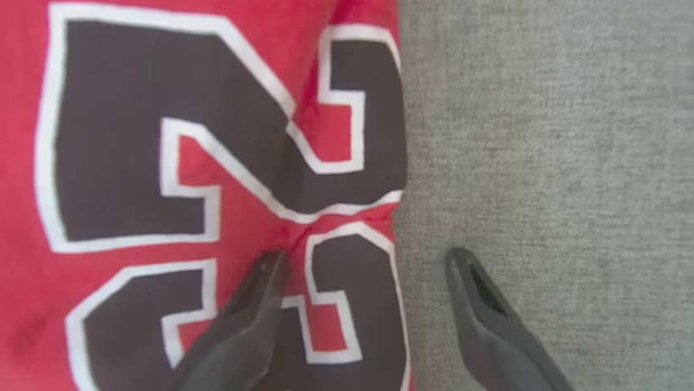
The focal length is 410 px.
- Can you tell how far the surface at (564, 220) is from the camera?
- approx. 90 millimetres
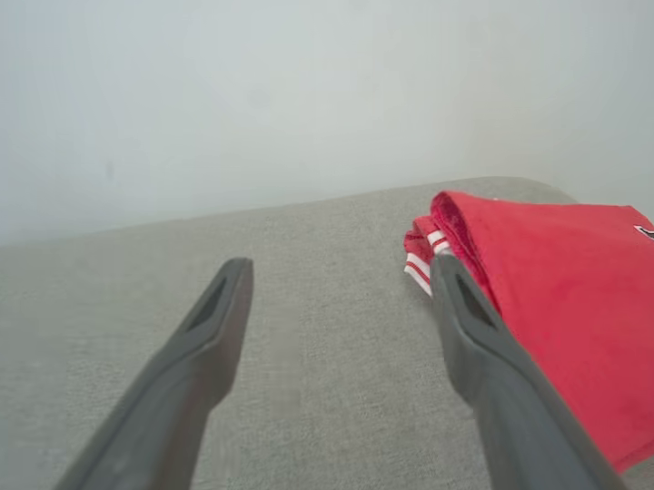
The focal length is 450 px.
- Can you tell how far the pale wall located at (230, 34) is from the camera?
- approx. 487 millimetres
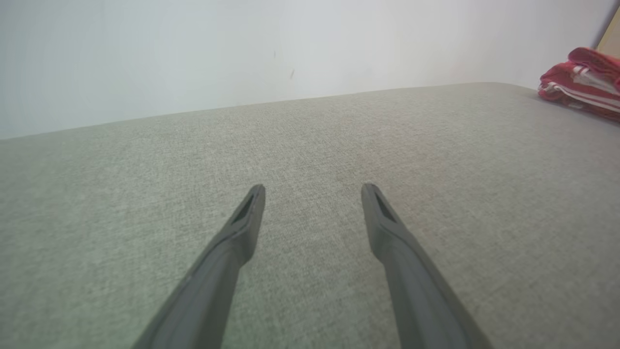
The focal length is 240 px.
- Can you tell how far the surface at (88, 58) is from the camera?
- approx. 327 millimetres
